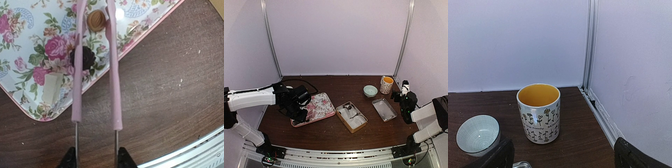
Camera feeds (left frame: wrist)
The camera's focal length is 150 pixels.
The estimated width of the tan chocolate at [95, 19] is 2.2 centimeters.
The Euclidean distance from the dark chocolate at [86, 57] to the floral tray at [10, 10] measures 12.3 centimeters.
